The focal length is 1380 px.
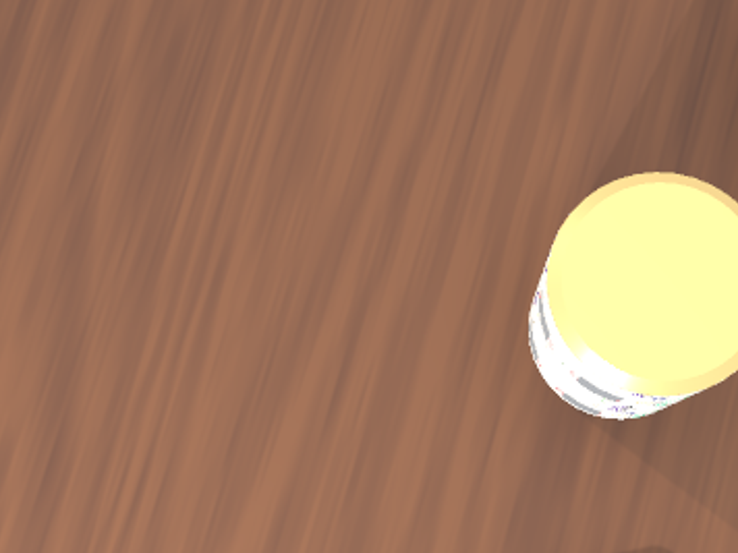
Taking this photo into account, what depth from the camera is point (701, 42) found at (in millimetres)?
534

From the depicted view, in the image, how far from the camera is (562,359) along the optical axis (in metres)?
0.429

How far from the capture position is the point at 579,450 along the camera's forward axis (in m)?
0.512

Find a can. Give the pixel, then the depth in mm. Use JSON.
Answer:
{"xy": [649, 295], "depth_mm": 398}

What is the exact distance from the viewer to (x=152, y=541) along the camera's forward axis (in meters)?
0.517

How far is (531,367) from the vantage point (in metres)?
0.518
